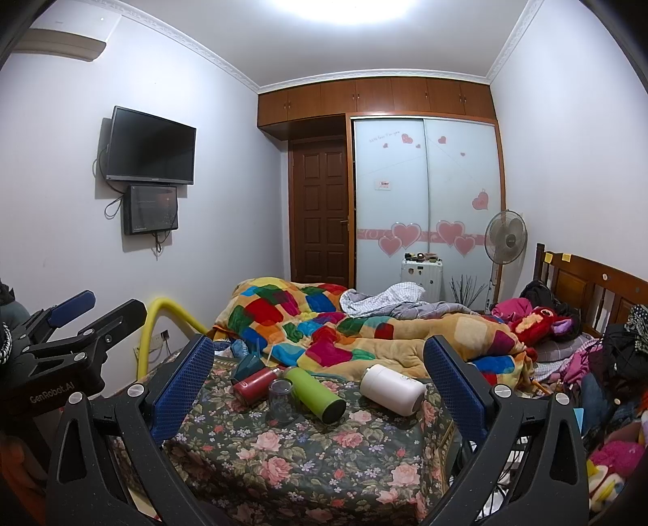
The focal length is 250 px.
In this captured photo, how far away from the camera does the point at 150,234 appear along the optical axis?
1336 millimetres

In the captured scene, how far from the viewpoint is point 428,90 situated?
1.841 m

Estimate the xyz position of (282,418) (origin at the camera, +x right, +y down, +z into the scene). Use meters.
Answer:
(-0.074, 0.333, 0.480)

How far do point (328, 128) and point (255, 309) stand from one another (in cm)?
235.5

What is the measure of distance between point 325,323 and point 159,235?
1207mm

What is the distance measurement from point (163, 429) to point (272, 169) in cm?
314.1

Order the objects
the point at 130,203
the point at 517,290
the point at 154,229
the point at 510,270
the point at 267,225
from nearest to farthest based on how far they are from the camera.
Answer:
the point at 130,203 → the point at 154,229 → the point at 517,290 → the point at 510,270 → the point at 267,225

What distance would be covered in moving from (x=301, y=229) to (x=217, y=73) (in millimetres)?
2151

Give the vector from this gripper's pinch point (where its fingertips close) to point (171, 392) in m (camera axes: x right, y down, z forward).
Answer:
(-0.058, 0.013, -0.052)

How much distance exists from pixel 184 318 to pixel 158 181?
953 millimetres

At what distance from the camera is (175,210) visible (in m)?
1.442

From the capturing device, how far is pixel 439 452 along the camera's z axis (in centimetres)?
34.6

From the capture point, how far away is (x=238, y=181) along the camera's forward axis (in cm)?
225.5

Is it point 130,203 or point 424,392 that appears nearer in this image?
point 424,392

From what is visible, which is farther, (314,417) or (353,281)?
(353,281)

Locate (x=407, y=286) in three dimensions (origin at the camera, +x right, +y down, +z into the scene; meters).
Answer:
(0.514, 0.106, 1.341)

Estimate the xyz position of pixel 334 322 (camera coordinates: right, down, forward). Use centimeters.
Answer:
(8.6, 25.2, 113.3)

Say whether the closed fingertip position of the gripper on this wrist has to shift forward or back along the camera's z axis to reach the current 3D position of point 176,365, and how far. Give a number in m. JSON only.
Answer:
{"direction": "back", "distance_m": 0.040}

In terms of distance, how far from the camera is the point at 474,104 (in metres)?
1.720

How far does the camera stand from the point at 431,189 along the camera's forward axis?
2.102m

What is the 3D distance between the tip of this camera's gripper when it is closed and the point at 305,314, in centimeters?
114.4

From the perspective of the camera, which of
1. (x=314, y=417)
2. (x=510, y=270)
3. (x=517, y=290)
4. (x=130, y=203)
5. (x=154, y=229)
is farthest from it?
(x=510, y=270)

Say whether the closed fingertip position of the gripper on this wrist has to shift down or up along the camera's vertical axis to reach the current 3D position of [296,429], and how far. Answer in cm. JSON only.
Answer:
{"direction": "down", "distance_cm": 30.9}

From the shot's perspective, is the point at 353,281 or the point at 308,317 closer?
the point at 308,317

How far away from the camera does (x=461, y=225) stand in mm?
2059

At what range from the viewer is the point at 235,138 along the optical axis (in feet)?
6.894

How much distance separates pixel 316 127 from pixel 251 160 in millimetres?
839
